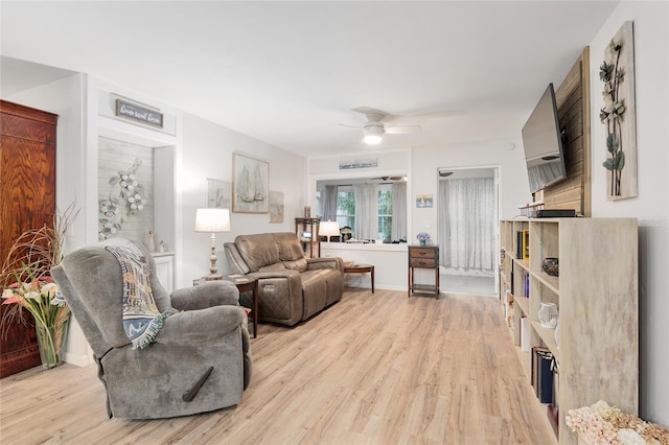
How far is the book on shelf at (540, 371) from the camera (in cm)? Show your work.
Endpoints: (543, 347), (543, 403)
Physical size ≈ 37.0 cm
Size in the image = 403 - 347 = 56 px
Focal length ≈ 330 px
Distance = focal length · physical size / size in the image = 330 · 37.0 / 56 = 218.0 cm
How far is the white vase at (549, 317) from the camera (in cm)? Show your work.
Endpoints: (548, 302), (548, 328)
Physical size ≈ 17.3 cm
Size in the image = 328 - 302 = 26 px
Distance = focal length · physical size / size in the image = 330 · 17.3 / 26 = 219.6 cm
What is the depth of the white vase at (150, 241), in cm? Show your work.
Endpoints: (149, 230), (151, 252)
Physical size ≈ 23.9 cm
Size in the image = √((151 - 149)² + (252 - 230)²) = 22 px
Distance = focal length · physical size / size in the image = 330 · 23.9 / 22 = 358.5 cm
